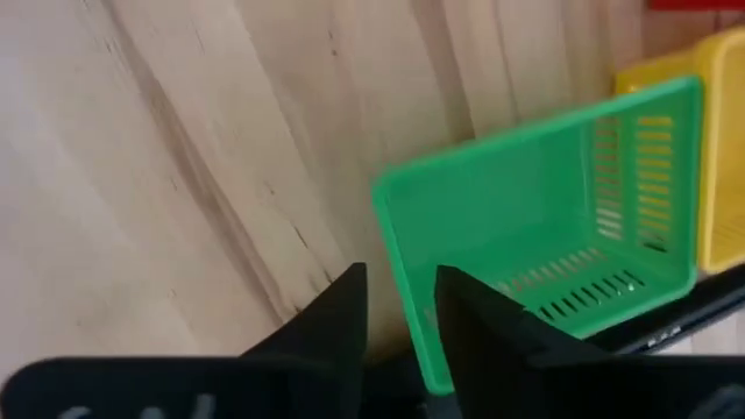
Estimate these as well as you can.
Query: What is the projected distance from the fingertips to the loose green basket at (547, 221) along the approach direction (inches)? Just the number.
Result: 5.1
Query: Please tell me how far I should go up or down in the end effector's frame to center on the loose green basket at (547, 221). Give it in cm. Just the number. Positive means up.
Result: -3.5
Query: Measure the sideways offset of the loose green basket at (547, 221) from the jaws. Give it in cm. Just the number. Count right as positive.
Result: +10.2
